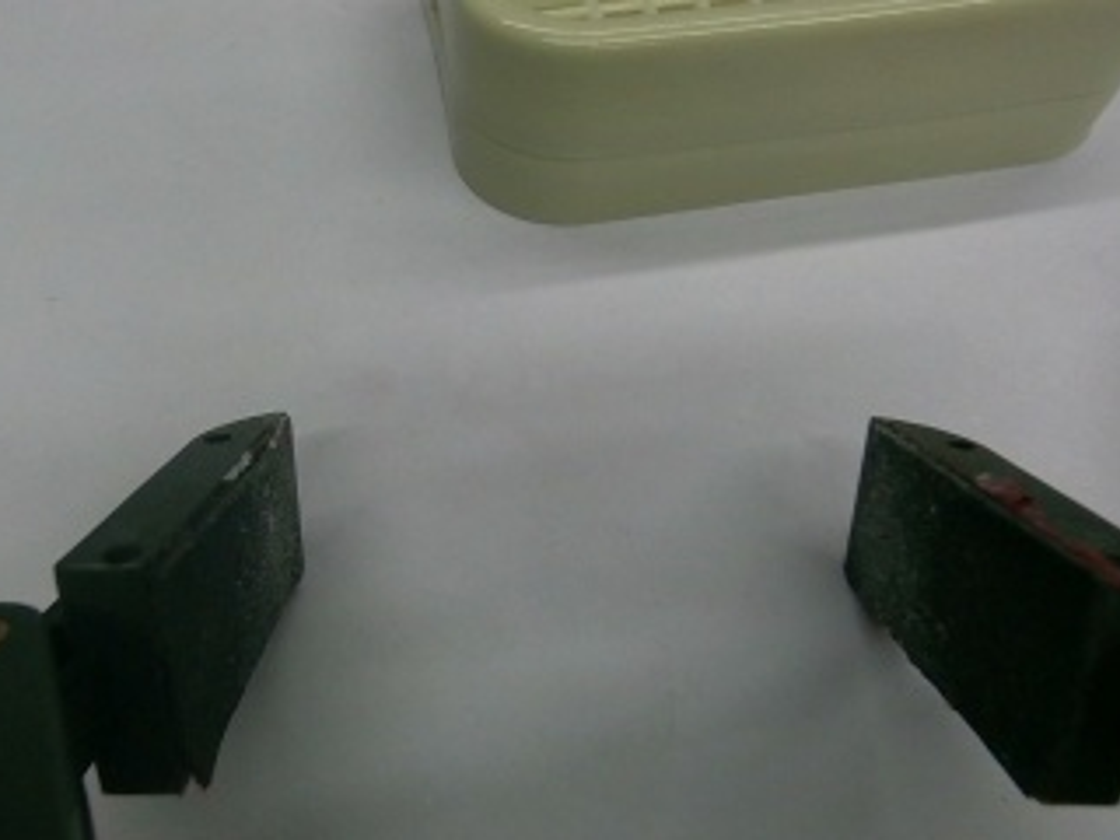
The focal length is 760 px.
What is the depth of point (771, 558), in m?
0.10
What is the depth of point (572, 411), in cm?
11.5
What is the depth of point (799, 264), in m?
0.13
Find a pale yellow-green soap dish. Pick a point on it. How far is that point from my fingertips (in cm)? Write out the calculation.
Where the fingertips would meet: pixel (565, 471), depth ≈ 11.4 cm
Pale yellow-green soap dish: pixel (642, 106), depth ≈ 11.5 cm
Ahead = object depth - fingertip depth = 11.5 - 11.4 = 0.1 cm
Right of the fingertips ≈ 1.2 cm
Down from the fingertips ≈ -5.5 cm
Straight-line distance = √(ahead² + right² + down²) = √(0.1² + 1.2² + (-5.5)²) = 5.6 cm
